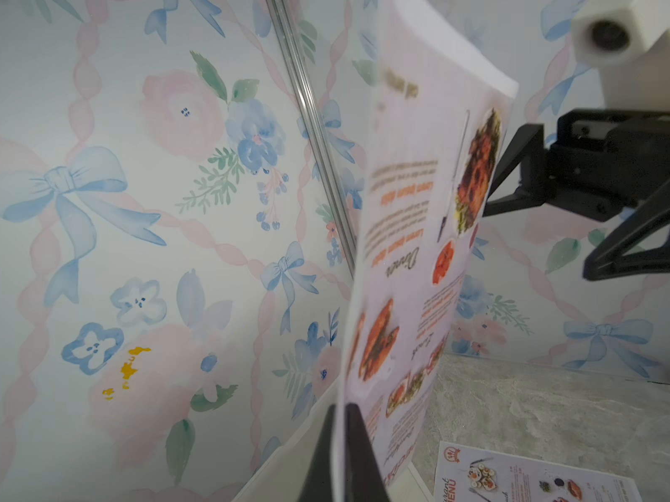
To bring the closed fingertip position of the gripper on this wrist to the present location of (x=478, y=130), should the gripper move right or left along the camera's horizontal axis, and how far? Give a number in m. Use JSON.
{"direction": "right", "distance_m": 0.057}

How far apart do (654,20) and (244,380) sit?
25.44 inches

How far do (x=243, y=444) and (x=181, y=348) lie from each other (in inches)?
9.08

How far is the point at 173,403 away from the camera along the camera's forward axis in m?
0.457

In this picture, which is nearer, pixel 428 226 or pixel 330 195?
pixel 428 226

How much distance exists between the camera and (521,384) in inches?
24.83

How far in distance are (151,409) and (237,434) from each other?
0.177 metres

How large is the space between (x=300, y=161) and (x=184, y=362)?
1.595 feet

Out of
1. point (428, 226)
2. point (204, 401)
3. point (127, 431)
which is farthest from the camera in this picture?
point (204, 401)

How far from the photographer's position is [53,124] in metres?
0.369

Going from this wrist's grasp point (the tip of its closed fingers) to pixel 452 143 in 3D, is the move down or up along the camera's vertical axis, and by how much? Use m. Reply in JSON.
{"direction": "up", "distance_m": 0.089}

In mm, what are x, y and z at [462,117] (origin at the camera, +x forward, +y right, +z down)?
(101, 46, -45)

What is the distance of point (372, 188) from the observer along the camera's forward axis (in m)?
0.072

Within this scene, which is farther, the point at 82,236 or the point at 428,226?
the point at 82,236

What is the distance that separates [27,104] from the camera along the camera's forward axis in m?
0.352

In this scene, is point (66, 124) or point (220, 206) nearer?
point (66, 124)

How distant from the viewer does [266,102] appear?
639 millimetres

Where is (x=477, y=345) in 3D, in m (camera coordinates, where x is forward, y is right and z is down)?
(0.792, 0.412, 0.257)

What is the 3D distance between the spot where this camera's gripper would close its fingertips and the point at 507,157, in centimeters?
22.7

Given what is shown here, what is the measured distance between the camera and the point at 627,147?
0.587 feet

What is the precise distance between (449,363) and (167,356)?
2.172ft

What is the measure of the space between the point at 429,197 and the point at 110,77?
0.523m

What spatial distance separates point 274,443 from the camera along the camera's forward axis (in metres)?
0.608

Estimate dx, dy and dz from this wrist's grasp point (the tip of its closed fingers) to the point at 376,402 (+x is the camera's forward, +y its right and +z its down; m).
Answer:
(0.019, 0.014, 0.006)

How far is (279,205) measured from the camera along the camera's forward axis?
2.172 ft

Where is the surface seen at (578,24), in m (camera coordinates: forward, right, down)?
(0.159, 0.140, -0.122)

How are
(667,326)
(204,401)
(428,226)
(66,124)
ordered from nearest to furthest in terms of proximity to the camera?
(428,226) → (66,124) → (204,401) → (667,326)
